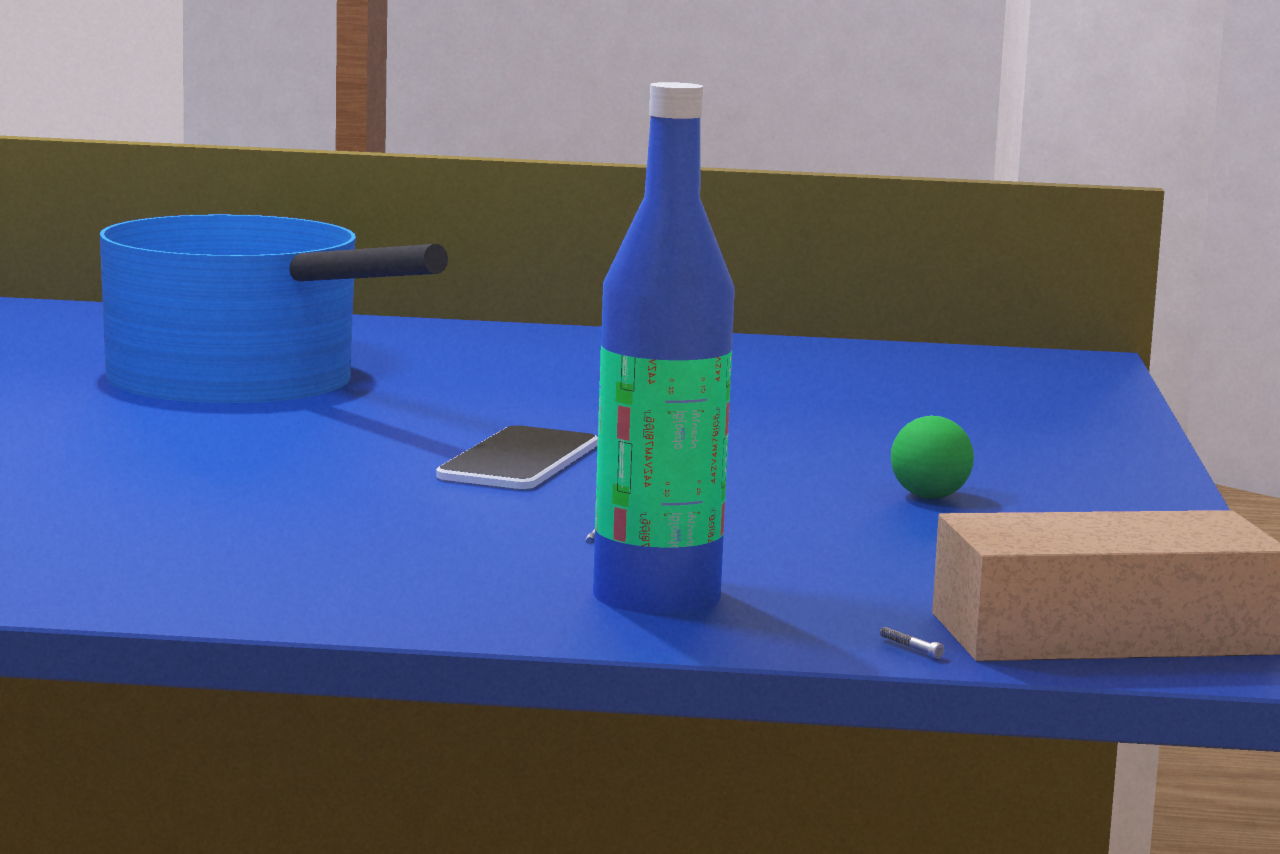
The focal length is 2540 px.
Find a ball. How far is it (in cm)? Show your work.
Location: (932, 457)
Opposite edges: (891, 457), (973, 457)
Size in the image = 973 - 891 = 82 px
Physical size ≈ 5.5 cm
Depth = focal length · physical size / size in the image = 2540 · 5.5 / 82 = 170.4 cm
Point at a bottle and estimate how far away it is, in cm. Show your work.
Location: (665, 384)
Opposite edges: (654, 613), (677, 83)
Size in the image = √((677 - 654)² + (613 - 83)²) = 530 px
Physical size ≈ 30.4 cm
Depth = focal length · physical size / size in the image = 2540 · 30.4 / 530 = 145.7 cm
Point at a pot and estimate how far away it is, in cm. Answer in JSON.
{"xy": [237, 304], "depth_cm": 192.6}
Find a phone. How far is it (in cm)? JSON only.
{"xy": [517, 457], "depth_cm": 178.0}
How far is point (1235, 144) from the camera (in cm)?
487.3
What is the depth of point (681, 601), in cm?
146.9
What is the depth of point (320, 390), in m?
1.985
